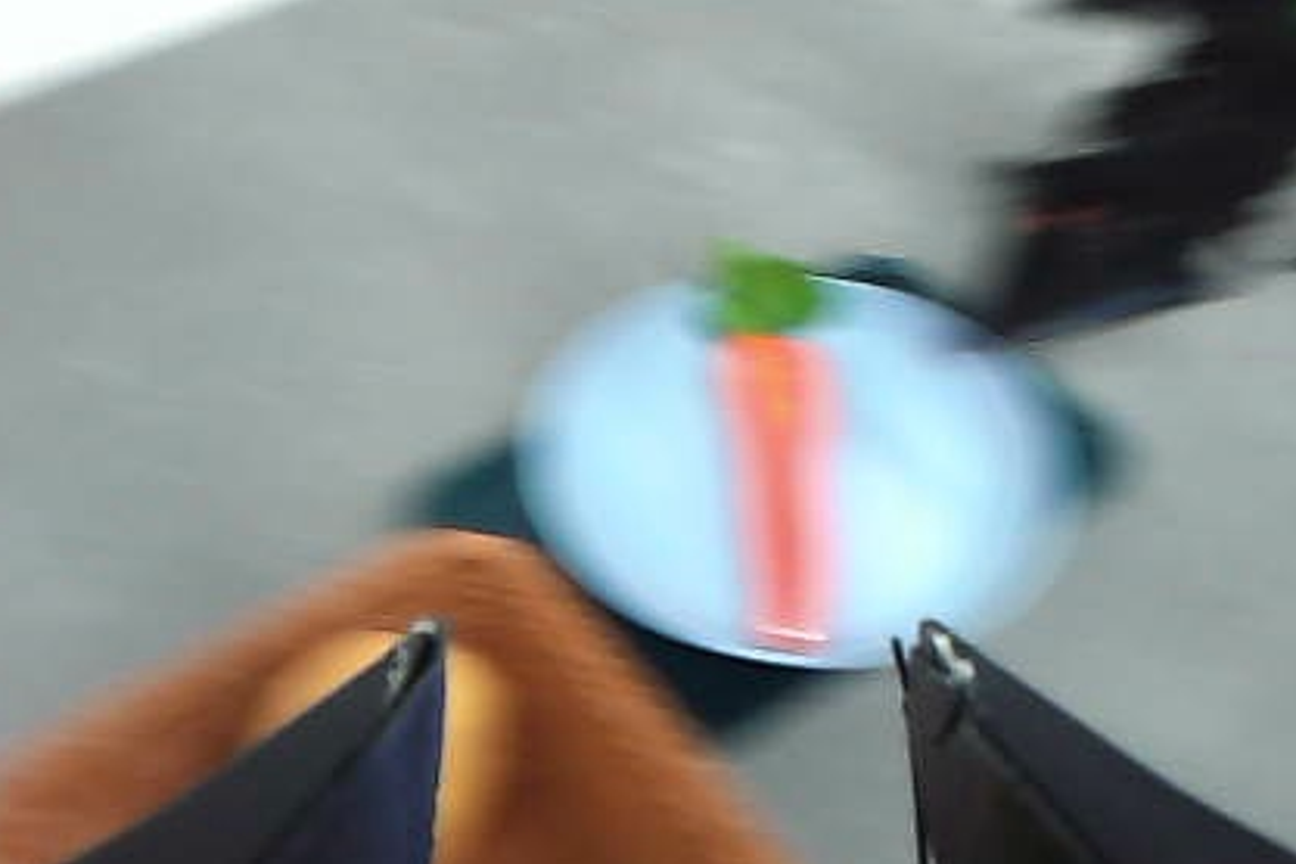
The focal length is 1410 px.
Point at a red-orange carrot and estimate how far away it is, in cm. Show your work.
Location: (775, 383)
Opposite edges: (738, 492), (834, 492)
Apparent size = 834 − 738 = 96 px
Physical size ≈ 4.0 cm
Distance from the camera = focal length × physical size / apparent size = 1410 × 4.0 / 96 = 58.8 cm
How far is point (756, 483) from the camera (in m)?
0.583
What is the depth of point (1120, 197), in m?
0.538
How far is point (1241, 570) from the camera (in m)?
0.561
